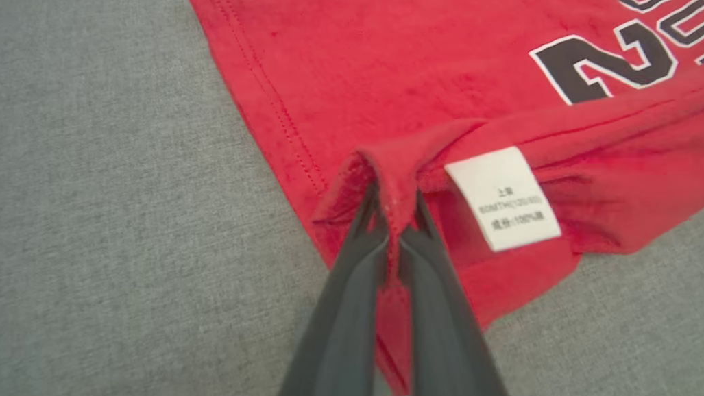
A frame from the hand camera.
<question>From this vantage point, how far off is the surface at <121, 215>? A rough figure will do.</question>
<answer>Approximately 138mm.</answer>
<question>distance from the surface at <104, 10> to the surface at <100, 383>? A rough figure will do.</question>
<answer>~168mm</answer>
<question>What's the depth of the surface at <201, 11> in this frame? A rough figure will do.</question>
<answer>It's 166mm away.</answer>
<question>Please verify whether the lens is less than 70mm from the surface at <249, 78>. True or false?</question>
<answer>False</answer>
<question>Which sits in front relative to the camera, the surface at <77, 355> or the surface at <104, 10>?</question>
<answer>Looks like the surface at <77, 355>.</answer>
